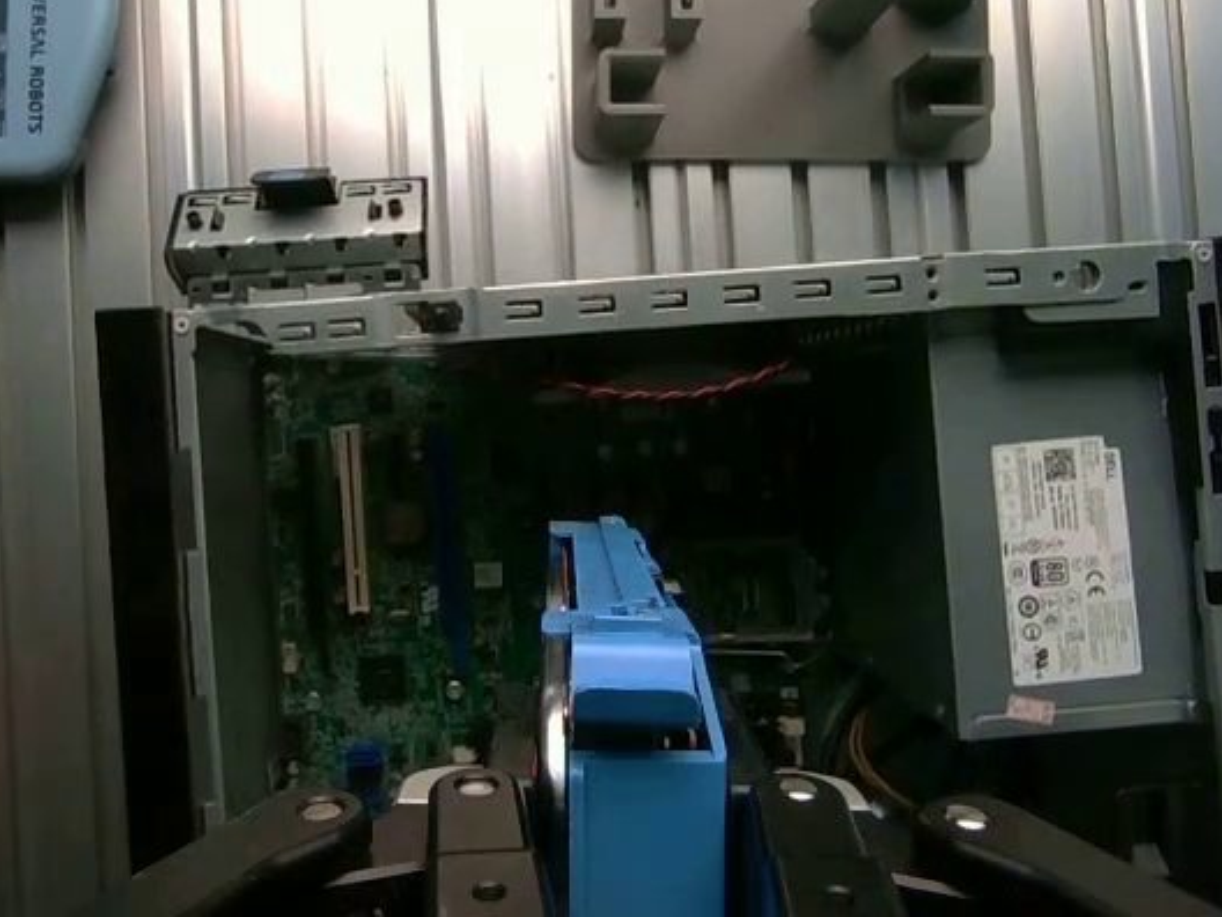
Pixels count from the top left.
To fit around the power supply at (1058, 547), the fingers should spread 4.7 inches.
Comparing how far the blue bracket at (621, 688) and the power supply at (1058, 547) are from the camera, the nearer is the blue bracket.
